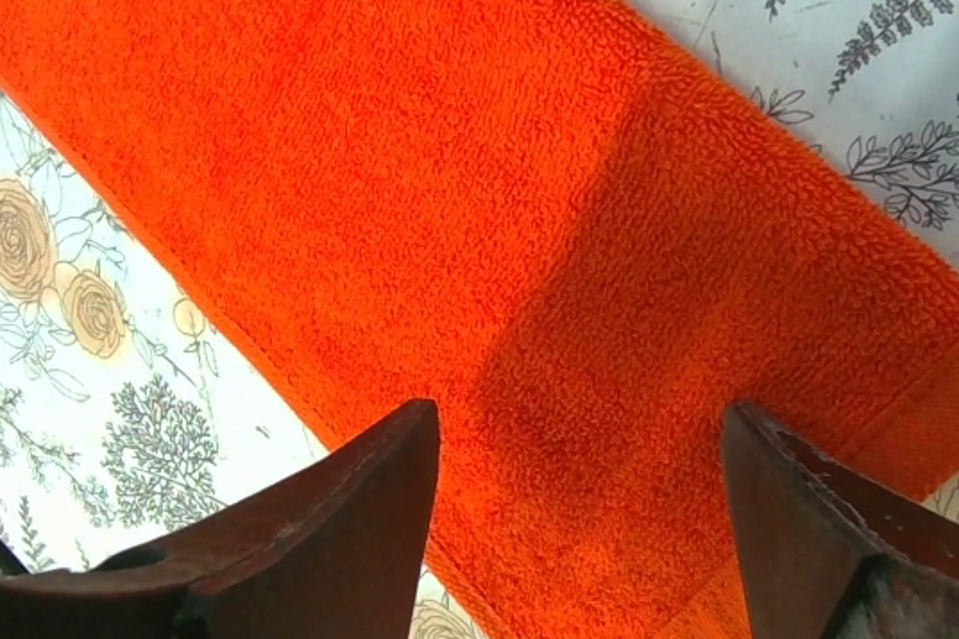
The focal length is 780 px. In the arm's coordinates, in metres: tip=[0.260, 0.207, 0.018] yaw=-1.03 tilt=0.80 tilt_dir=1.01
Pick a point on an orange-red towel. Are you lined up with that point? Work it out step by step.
Orange-red towel: at (473, 208)
Going straight down, the gripper lands at: (606, 396)
Error right in the picture ≈ -0.032 m
Error up in the picture ≈ 0.038 m
Picture right, in the arm's axes = (cos(yaw), sin(yaw)) = (cos(-1.03), sin(-1.03)) = (0.515, -0.857)
Picture up, in the arm's axes = (-sin(yaw), cos(yaw)) = (0.857, 0.515)
Move = error right · picture right + error up · picture up = -0.032 · (0.515, -0.857) + 0.038 · (0.857, 0.515) = (0.016, 0.047) m
Target = tip + move = (0.260, 0.207) + (0.016, 0.047) = (0.276, 0.254) m
Length of the move = √(0.016² + 0.047²) = 0.050 m
Lined up (within 0.02 m)? 0.050 ≥ 0.02, so no
